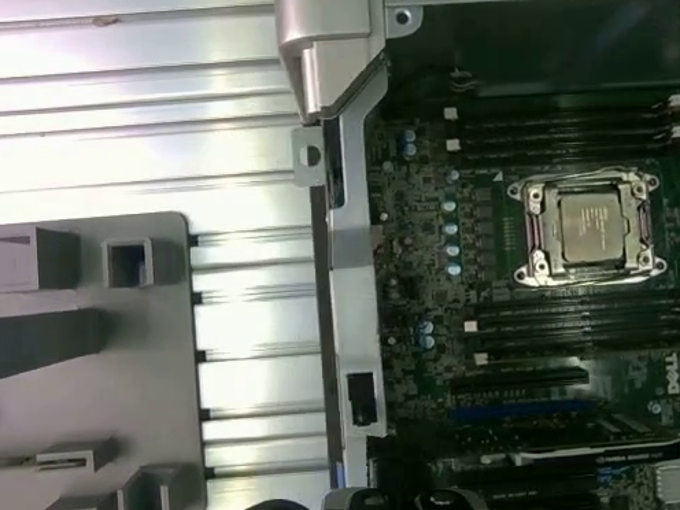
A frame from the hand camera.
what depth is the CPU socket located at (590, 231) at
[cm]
35 cm.

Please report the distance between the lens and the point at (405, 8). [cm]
21 cm.

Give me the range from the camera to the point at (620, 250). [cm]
34 cm.

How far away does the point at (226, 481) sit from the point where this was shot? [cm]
37 cm.

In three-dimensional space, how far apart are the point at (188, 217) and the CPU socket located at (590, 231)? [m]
0.27 m.

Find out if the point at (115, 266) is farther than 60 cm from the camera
No.

